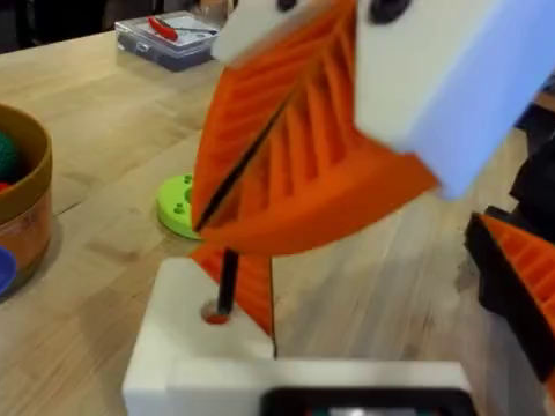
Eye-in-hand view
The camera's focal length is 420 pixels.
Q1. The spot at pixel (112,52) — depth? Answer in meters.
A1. About 0.70 meters.

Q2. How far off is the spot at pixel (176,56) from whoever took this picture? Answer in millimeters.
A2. About 690 millimeters.

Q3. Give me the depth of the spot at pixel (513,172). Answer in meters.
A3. About 0.69 meters.

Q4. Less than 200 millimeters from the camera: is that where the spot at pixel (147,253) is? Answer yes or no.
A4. No.

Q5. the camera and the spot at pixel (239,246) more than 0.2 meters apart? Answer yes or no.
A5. No.

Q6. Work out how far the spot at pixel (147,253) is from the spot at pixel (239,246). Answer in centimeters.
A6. About 26 centimeters.

